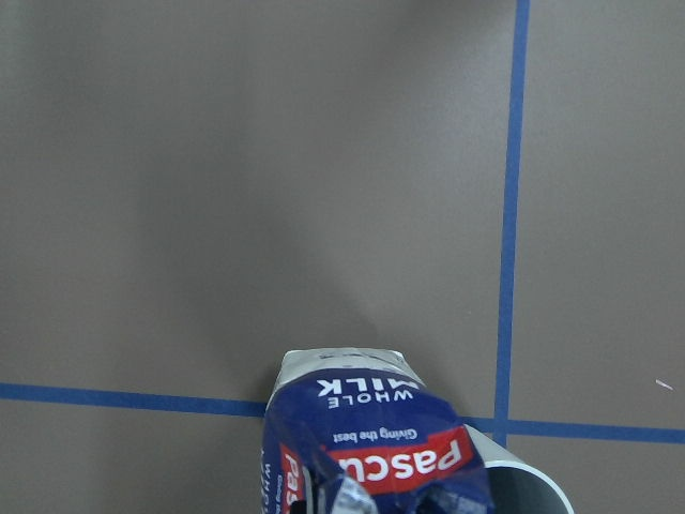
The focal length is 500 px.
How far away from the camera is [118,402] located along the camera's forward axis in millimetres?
325

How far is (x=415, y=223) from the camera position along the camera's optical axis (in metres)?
0.351

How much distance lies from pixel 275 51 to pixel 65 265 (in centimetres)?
20.3

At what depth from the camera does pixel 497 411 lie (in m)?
0.348

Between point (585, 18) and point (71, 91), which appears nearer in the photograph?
point (71, 91)

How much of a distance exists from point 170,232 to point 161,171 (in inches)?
1.65

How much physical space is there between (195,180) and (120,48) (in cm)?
10.4

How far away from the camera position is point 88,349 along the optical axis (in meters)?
0.325

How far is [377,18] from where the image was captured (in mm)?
358

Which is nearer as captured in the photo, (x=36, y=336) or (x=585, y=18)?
(x=36, y=336)

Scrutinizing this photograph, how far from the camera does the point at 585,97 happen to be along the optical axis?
37.0 centimetres

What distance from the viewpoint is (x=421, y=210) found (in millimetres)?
352

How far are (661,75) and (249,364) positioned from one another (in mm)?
374

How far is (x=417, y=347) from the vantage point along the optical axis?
1.134 feet

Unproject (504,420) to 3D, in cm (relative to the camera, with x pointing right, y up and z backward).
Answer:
(11.3, -11.2, -34.9)

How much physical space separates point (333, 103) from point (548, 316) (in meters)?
0.215

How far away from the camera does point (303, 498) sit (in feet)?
0.572

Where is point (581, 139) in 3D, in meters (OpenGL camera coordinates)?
(0.176, 0.089, -0.367)

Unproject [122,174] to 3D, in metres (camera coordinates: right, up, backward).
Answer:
(-0.148, 0.058, -0.334)

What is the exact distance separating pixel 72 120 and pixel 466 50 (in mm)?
279
